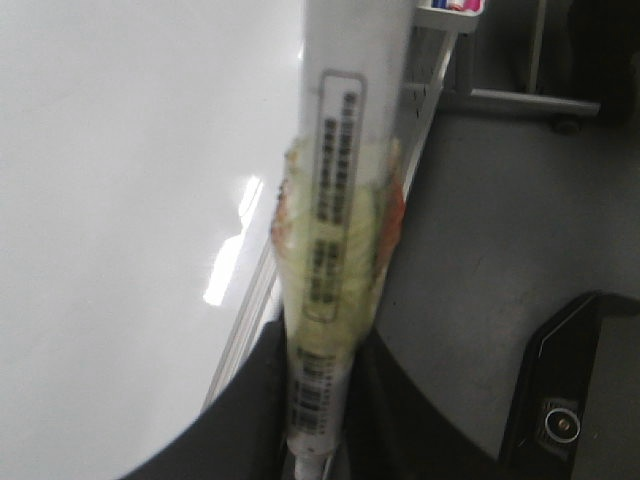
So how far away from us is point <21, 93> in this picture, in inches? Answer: 8.6in
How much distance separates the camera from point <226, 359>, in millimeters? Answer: 239mm
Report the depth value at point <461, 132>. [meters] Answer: 1.279m
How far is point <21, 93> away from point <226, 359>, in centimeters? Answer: 15.1cm
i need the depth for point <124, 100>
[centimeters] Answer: 23.8cm
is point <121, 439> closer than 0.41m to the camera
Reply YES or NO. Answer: YES
